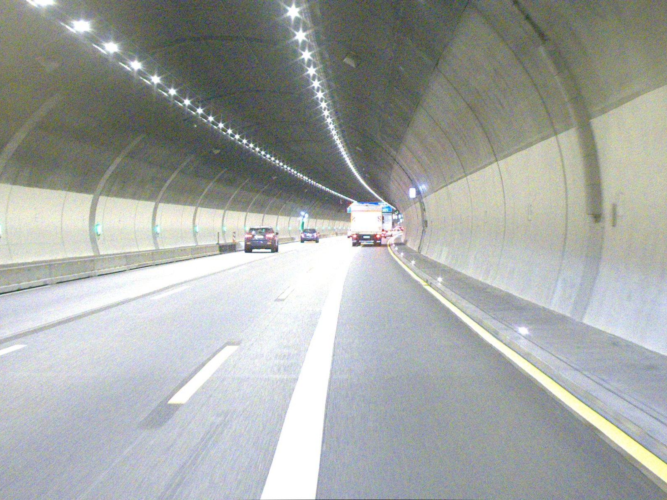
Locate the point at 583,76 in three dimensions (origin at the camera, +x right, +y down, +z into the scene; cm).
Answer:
(366, -251, 2081)

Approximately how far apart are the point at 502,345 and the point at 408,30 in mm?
17030

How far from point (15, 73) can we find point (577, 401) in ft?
110

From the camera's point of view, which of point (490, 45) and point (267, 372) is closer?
point (267, 372)

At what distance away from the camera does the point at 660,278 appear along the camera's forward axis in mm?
17165

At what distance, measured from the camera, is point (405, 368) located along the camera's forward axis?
1545 cm

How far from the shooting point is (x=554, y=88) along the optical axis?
23649 mm

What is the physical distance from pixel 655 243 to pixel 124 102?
1699 inches

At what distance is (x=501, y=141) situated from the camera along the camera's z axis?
34290 millimetres

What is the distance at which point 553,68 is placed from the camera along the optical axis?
74.6 ft

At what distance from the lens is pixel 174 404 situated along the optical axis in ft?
40.2

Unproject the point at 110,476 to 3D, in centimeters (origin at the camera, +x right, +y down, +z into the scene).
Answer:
(-137, 138, 878)

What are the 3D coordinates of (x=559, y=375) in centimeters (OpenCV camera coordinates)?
(235, 130, 1485)

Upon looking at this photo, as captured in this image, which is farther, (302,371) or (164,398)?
(302,371)

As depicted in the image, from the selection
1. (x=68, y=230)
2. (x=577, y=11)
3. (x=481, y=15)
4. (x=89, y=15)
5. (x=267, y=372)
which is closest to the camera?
(x=267, y=372)

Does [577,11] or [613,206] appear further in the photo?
[613,206]

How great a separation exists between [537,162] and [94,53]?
869 inches

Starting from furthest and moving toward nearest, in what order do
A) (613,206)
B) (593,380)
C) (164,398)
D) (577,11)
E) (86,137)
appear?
1. (86,137)
2. (613,206)
3. (577,11)
4. (593,380)
5. (164,398)

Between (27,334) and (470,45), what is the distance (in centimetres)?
1256

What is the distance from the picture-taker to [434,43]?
32.7 meters

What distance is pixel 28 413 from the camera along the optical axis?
1163 centimetres

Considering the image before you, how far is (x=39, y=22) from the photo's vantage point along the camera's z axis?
39713 mm

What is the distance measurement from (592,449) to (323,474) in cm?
210
